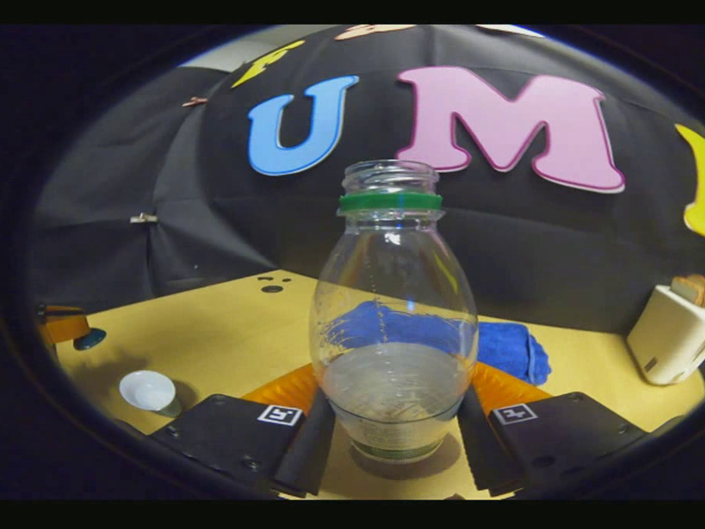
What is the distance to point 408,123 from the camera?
0.335 m

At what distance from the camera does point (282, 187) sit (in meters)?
0.532

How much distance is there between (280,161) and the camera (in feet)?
1.588

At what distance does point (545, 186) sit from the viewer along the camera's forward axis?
25.8 cm

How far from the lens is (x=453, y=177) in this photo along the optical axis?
0.345 m

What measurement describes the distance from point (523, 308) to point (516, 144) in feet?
1.166

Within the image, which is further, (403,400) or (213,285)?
(213,285)

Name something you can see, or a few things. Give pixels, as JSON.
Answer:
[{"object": "white toaster", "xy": [677, 332]}, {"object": "clear water bottle", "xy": [394, 317]}]

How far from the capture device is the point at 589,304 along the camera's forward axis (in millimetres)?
265

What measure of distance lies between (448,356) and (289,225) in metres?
0.569

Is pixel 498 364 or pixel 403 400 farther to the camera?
pixel 498 364

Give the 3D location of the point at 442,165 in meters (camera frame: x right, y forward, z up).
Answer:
(0.142, 0.344, 0.196)

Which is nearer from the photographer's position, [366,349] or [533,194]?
[366,349]

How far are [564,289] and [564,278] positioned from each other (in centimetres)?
2.7

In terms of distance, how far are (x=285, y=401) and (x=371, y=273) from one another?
0.077 m

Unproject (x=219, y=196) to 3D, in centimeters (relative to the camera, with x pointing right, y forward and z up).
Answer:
(-36.5, 51.4, 21.0)

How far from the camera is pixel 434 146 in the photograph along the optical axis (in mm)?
335

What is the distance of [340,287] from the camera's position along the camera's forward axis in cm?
8.2
